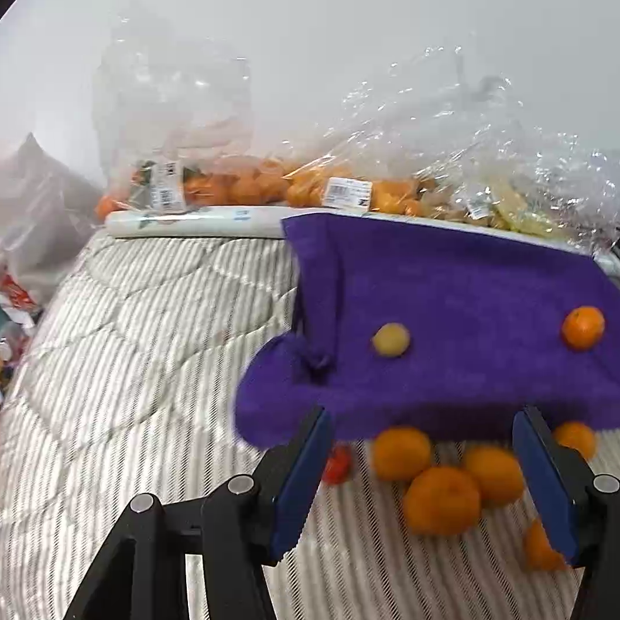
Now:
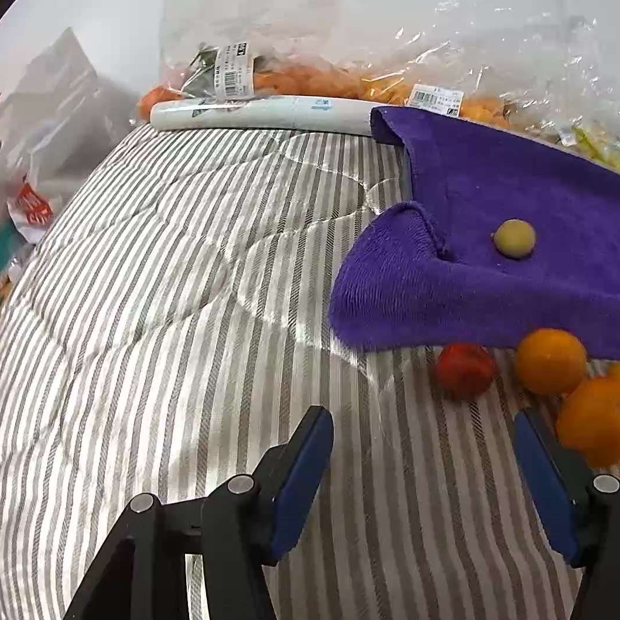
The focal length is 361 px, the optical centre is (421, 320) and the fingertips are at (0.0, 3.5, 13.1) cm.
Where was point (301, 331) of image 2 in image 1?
[219, 433]
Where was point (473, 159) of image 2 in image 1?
[374, 256]
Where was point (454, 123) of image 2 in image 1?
[356, 223]
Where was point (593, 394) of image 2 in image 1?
[428, 484]
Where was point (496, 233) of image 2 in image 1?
[374, 339]
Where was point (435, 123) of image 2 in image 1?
[337, 228]
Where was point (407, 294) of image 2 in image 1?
[280, 413]
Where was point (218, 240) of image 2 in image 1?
[161, 357]
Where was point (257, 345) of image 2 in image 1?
[189, 445]
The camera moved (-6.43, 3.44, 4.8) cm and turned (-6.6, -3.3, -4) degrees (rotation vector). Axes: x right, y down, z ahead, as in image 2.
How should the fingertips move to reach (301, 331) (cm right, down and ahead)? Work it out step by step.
Match in image 1: (219, 433)
Lens distortion: too large to triangulate
Depth by eye ≈ 15.5 cm
Right of the camera ≈ -5.3 cm
Down from the camera ≈ 0.5 cm
From the fingertips = (right, down, depth) - fingertips = (-5.3, 0.5, 15.5) - (0.0, 3.5, 13.1) = (-5.3, -3.0, 2.4) cm
Would the fingertips close on that exact spot? no
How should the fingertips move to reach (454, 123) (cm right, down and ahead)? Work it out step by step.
Match in image 1: (356, 223)
Lens distortion: too large to triangulate
Depth by eye ≈ 27.7 cm
Right of the camera ≈ 2.8 cm
Down from the camera ≈ -17.0 cm
From the fingertips = (right, down, depth) - fingertips = (2.8, -17.0, 27.7) - (0.0, 3.5, 13.1) = (2.8, -20.5, 14.6) cm
Would the fingertips close on that exact spot? no
